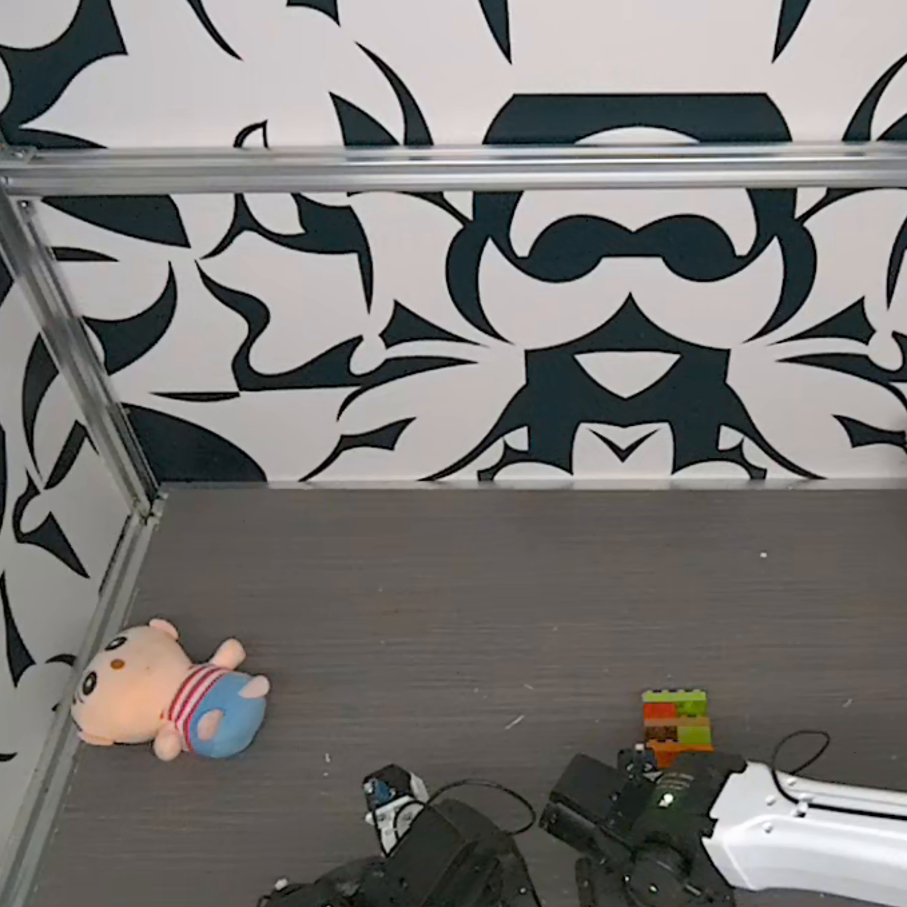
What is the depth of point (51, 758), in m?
1.051
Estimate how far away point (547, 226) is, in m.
1.013
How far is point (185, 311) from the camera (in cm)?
107.7
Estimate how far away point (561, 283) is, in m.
1.068
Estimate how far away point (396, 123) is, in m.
0.930
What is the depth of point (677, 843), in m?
0.610
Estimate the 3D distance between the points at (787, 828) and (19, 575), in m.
0.814
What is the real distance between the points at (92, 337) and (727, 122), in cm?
70.7
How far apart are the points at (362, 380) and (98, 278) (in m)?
0.283
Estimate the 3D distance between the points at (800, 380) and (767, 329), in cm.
8.3
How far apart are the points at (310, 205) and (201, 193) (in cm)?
10.3
